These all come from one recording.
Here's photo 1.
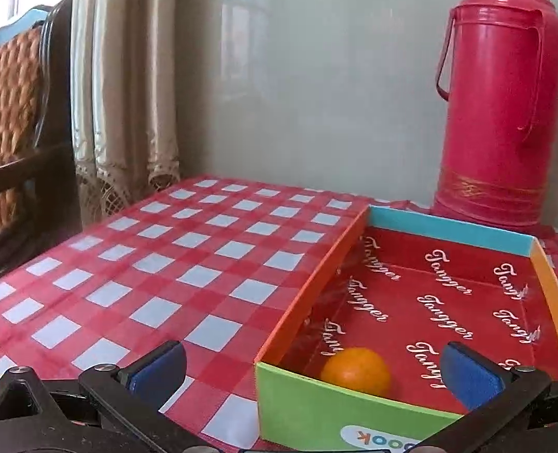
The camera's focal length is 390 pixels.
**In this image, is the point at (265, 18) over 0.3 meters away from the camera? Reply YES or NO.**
YES

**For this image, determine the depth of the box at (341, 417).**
0.150 meters.

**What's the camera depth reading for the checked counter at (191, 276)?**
Maybe 0.342 meters.

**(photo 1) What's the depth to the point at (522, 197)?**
Estimated at 0.378 meters.

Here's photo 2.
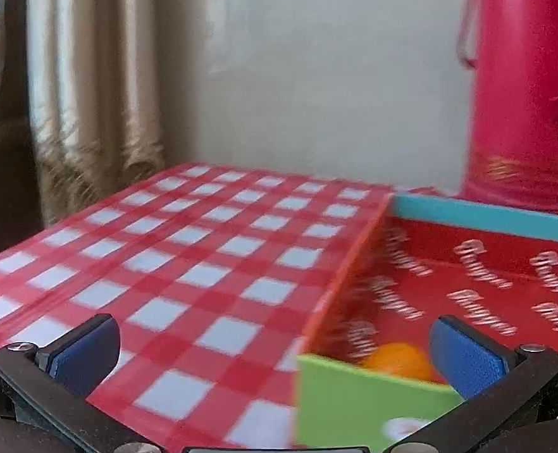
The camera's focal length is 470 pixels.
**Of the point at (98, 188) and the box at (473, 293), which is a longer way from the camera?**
The point at (98, 188), I'd say.

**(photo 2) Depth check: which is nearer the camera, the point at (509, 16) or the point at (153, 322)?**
The closer one is the point at (153, 322).

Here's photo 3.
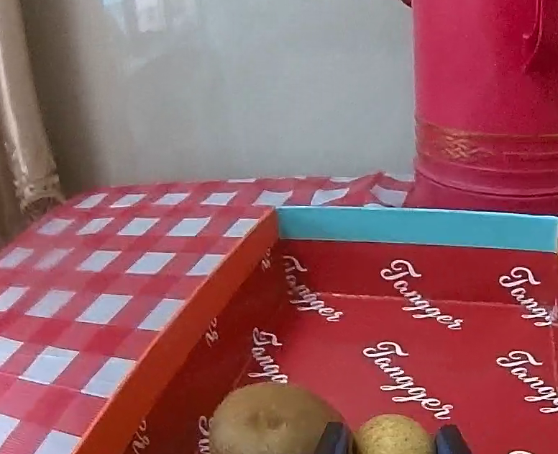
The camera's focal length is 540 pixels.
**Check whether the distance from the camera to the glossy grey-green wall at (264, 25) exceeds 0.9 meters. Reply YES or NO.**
NO

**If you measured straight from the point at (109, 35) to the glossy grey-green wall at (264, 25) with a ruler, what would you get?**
Just about 0.197 meters.

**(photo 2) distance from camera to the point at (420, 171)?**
Approximately 0.613 meters.

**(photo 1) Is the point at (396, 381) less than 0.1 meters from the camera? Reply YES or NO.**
NO

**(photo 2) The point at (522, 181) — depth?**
0.431 meters from the camera.

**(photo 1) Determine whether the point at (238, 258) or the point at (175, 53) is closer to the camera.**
The point at (238, 258) is nearer.

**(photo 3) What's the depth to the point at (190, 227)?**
Somewhere near 0.458 meters.

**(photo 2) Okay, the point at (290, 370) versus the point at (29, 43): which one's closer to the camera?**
The point at (290, 370).

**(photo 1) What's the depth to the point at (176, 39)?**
It's 0.656 meters away.

